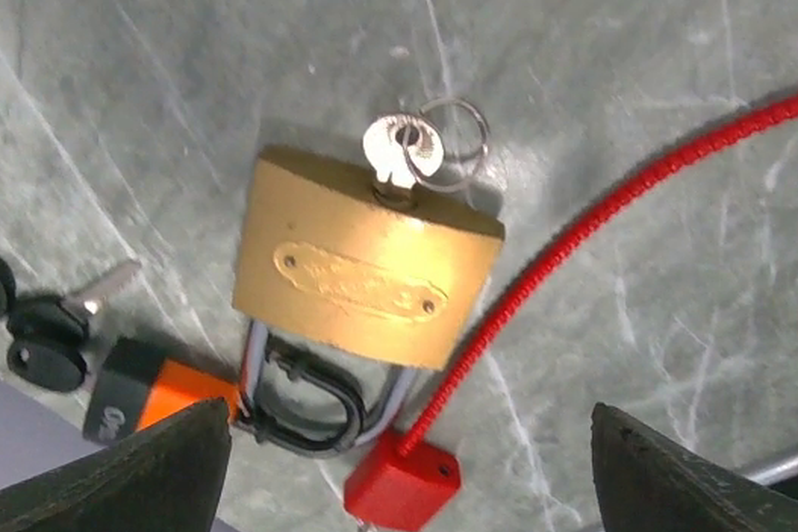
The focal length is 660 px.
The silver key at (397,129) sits 71 millimetres from the gripper's fingertips.
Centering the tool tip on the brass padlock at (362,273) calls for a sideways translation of 14 millimetres to the left.
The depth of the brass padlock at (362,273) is 178 millimetres.
